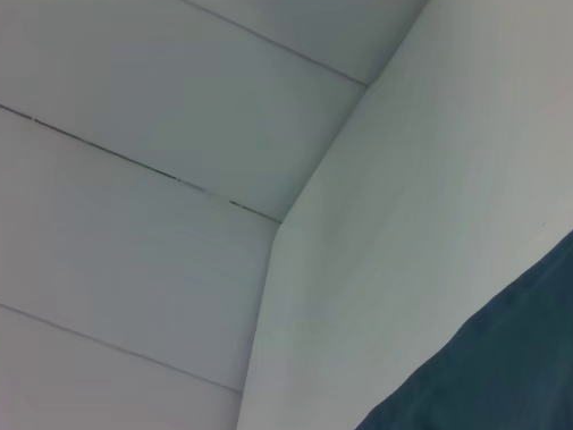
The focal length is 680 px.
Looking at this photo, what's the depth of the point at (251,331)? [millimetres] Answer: roughly 1202 millimetres
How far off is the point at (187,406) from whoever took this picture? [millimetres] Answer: roughly 1073 millimetres
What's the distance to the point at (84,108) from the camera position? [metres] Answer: roughly 1.267 metres
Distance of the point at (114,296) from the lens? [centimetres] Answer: roughly 114.6 centimetres
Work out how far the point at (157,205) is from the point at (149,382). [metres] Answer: roughly 0.360 metres
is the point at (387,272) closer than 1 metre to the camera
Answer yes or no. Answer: yes
